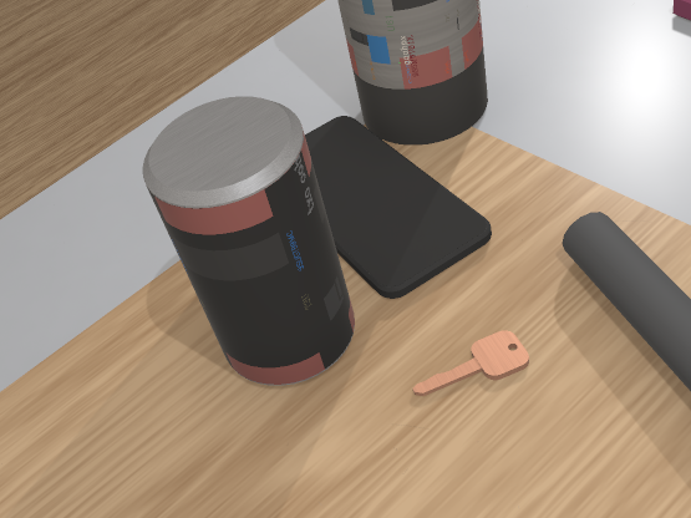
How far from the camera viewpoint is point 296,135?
0.329m

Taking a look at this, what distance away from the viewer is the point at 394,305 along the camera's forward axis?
0.420 metres

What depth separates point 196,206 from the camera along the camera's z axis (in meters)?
0.314

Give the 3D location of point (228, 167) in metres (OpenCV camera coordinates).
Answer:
(-0.044, -0.035, 0.320)

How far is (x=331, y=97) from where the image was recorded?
1.822 ft

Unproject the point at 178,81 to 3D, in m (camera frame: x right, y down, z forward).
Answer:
(-0.363, -0.386, 1.838)

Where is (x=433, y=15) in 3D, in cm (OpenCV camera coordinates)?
(4.5, -12.5, 44.2)

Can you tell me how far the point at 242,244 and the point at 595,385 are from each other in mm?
162

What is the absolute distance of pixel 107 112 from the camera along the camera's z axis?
71.17 inches

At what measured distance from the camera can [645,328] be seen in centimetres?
36.5

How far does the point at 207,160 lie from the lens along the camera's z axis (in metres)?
0.326

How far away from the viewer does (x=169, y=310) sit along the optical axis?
1.462 ft

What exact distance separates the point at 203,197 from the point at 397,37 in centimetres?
18.4

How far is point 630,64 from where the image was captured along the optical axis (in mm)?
520
